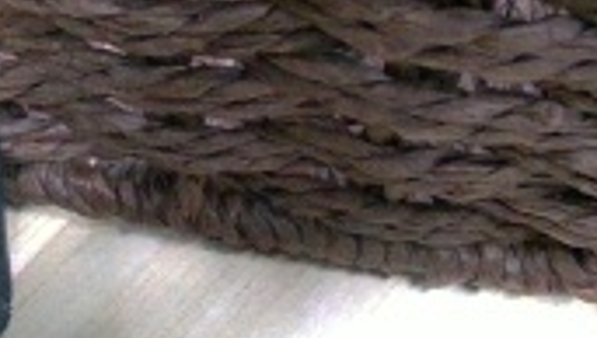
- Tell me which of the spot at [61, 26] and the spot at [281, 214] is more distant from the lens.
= spot at [281, 214]
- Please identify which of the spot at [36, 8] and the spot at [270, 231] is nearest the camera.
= spot at [36, 8]
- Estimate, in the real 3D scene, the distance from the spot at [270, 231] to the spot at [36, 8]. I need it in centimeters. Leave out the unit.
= 4.4
